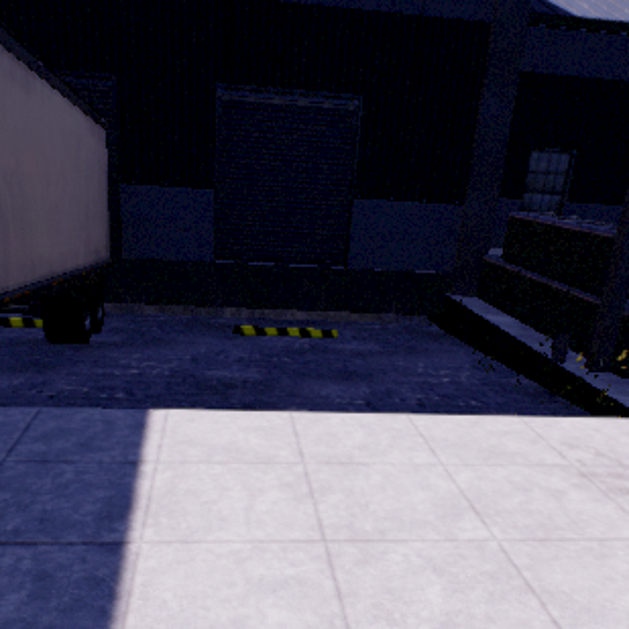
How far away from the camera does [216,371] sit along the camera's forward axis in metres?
10.3

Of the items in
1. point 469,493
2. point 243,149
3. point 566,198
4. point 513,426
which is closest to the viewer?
point 469,493

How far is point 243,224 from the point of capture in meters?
14.9

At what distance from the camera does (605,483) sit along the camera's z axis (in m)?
5.56

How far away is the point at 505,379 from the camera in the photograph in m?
11.0

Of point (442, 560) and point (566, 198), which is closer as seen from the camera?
point (442, 560)

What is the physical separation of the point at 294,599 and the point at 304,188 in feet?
39.7

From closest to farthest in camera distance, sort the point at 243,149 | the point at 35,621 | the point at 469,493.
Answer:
the point at 35,621, the point at 469,493, the point at 243,149

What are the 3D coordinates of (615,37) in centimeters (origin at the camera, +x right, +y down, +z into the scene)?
(876, -777, 2101)

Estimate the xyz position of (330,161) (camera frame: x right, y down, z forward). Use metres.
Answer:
(0.34, -3.12, 14.91)

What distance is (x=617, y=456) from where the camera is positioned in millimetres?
6162

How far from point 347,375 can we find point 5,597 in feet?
24.7

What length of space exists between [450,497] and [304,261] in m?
10.6

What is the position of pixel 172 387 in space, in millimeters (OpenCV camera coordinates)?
(-2039, 1099, 9230)

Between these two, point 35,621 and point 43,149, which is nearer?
point 35,621

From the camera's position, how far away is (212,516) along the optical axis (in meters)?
4.54

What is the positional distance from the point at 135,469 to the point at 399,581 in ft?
7.95

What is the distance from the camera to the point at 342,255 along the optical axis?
15374mm

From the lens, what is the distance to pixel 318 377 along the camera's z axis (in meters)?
10.4

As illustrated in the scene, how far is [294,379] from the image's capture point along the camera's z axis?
1014 centimetres

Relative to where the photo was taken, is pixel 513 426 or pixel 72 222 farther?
pixel 72 222

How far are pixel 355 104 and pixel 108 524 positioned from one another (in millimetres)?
12109

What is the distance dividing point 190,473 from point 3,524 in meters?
1.47
